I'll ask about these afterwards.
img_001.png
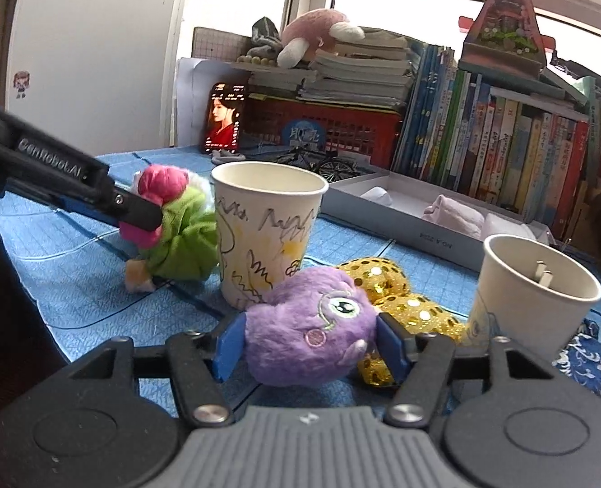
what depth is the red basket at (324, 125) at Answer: ~64.9 cm
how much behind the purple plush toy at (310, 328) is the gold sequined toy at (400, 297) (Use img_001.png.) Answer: ~8.3 cm
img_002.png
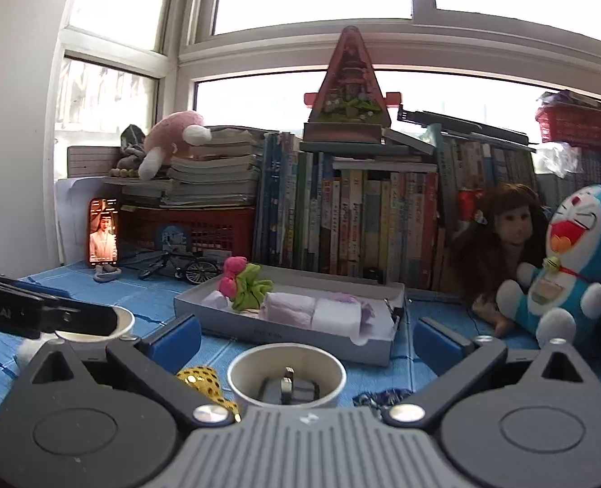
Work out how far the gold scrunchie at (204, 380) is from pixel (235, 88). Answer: ~86.2 cm
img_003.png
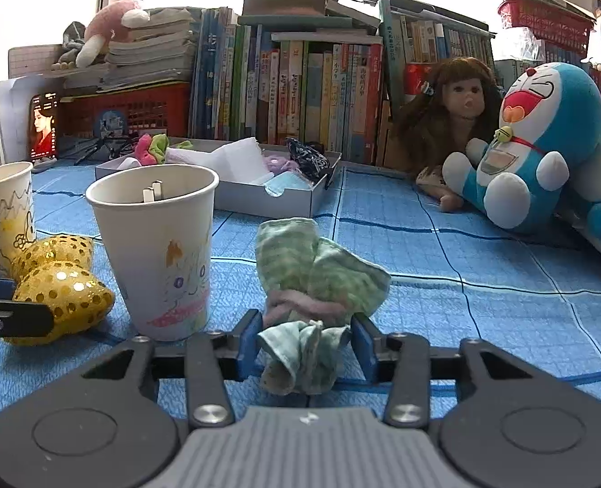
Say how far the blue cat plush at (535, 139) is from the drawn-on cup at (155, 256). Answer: ~39.0 cm
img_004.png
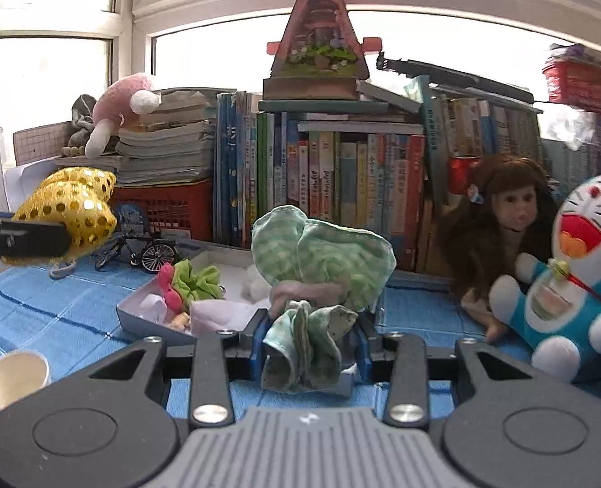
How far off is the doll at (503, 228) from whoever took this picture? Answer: ~40.0 cm
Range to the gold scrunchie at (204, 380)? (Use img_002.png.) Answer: ~27.1 cm
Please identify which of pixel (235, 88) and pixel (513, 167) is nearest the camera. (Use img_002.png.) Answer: pixel (513, 167)
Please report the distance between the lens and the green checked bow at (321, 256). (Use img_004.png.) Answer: ~13.6 cm
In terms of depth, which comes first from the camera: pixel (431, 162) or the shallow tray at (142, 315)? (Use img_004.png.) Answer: the shallow tray at (142, 315)
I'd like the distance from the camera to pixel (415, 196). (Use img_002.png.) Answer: ~62.5 cm
